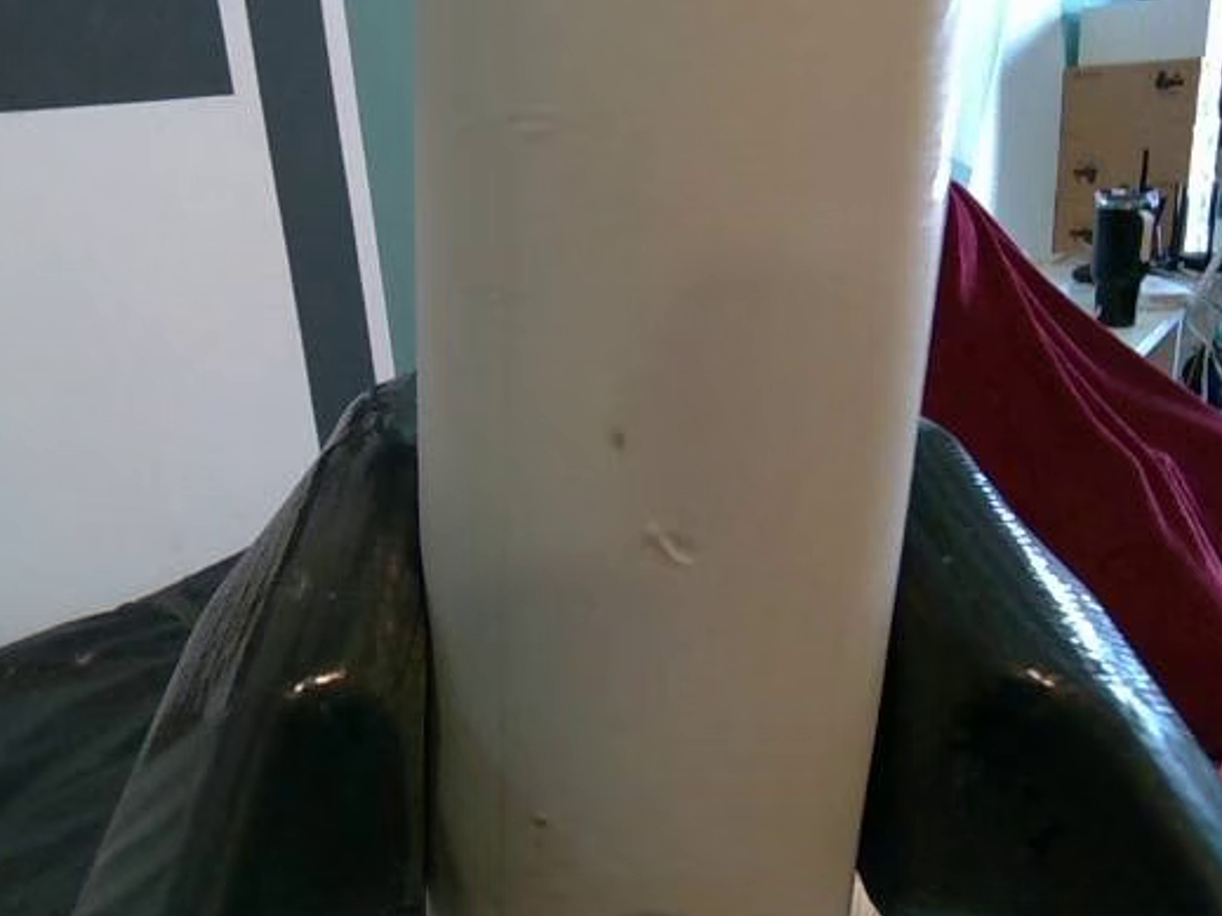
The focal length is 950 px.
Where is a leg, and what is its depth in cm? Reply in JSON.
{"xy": [669, 380], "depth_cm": 5.5}
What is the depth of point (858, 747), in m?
0.062
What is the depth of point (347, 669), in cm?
5.5
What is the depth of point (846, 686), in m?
0.060
